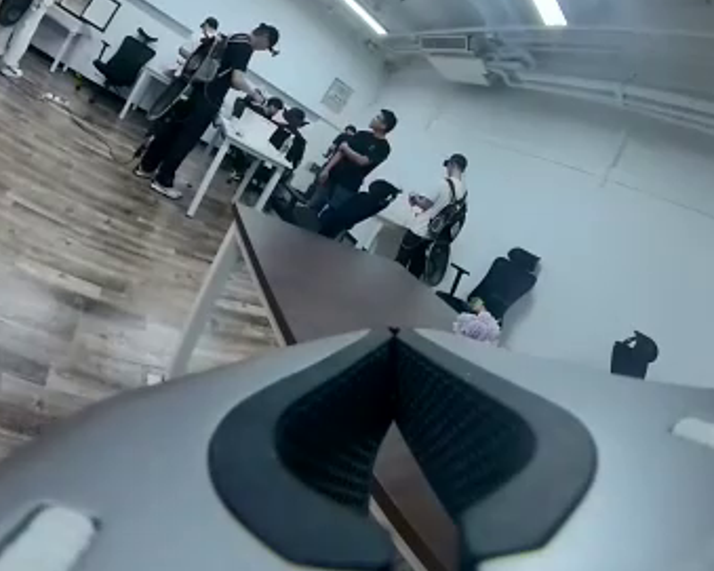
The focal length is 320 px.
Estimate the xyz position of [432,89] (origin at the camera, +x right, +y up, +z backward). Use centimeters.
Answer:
(116.6, 297.3, -414.0)

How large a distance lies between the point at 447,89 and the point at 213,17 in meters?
3.538

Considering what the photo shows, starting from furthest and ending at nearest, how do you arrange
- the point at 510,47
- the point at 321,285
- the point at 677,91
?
the point at 510,47, the point at 677,91, the point at 321,285

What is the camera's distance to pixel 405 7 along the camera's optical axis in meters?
3.231

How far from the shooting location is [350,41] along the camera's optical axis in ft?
13.925

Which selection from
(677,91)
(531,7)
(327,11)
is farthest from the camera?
(327,11)

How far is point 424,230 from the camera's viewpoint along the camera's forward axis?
2913 mm

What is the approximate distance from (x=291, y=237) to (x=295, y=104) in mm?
4586

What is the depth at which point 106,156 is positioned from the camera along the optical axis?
2.240 metres

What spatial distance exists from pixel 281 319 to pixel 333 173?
258.0 centimetres

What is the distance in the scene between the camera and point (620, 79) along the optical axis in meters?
2.085

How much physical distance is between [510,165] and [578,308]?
169.5 centimetres

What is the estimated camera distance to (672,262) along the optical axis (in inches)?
74.64

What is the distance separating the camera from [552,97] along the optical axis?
2764 millimetres

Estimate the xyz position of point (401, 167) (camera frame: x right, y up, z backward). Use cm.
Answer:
(63.4, 167.9, -432.0)

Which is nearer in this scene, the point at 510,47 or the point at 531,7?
the point at 531,7

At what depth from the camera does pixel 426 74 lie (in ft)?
14.155

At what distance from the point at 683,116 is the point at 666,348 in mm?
1831

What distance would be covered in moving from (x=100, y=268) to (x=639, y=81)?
447.4 cm

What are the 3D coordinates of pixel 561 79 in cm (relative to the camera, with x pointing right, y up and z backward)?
(192.9, 180.1, -214.9)

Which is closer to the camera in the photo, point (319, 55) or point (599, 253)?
point (599, 253)

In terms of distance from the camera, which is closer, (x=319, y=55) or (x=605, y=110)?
(x=605, y=110)

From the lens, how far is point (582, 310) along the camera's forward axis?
242.1cm
